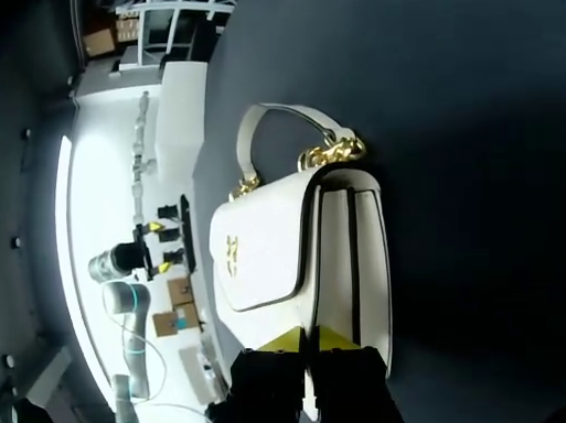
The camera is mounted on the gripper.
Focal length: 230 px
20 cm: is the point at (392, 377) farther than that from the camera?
No.
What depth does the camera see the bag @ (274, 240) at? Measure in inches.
Approximately 4.7 in.
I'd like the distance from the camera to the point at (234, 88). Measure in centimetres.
35.2 cm, roughly.
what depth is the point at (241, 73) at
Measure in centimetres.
Somewhere near 32.1 cm.
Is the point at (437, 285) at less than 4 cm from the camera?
No.
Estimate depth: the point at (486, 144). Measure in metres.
0.063 m.
